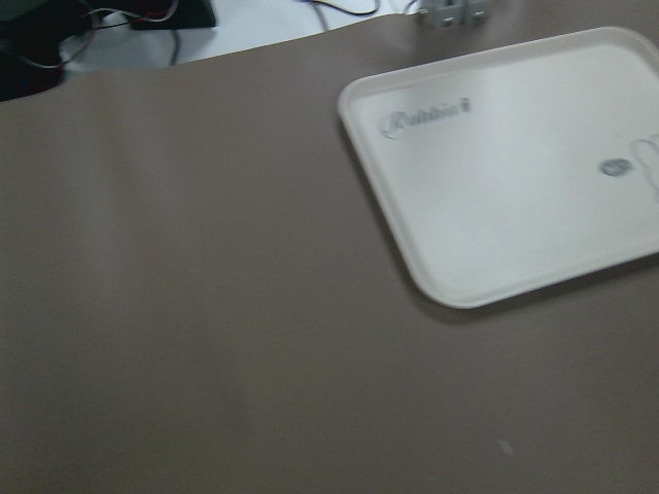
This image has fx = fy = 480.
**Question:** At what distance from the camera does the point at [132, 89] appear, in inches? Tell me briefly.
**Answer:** Looking through the camera, the point at [132, 89] is about 16.7 inches away.

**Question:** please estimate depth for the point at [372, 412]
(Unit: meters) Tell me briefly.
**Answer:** Looking through the camera, the point at [372, 412] is about 0.308 meters away.

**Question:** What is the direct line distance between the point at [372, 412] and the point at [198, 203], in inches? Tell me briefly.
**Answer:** The distance separating the point at [372, 412] and the point at [198, 203] is roughly 8.0 inches.

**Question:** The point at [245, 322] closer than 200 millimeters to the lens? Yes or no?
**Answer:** no

